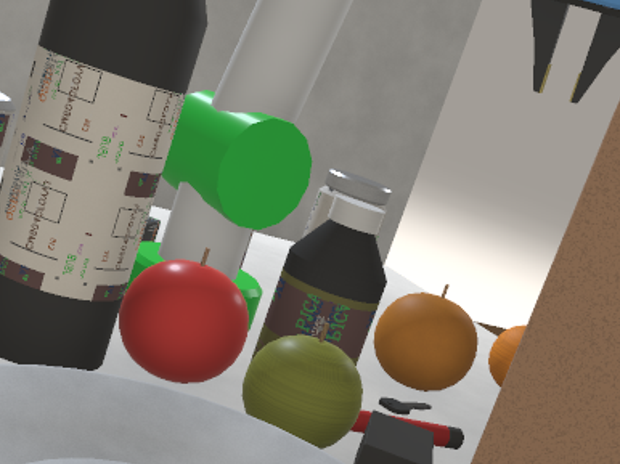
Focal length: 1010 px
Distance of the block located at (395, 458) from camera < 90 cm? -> yes
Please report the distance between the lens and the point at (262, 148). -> The camera is 63.8 cm from the point at (262, 148).
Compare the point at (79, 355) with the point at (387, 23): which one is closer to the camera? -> The point at (79, 355) is closer.
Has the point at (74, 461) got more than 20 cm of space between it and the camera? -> yes
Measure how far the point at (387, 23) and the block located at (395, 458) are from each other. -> About 75.2 cm, straight-line.
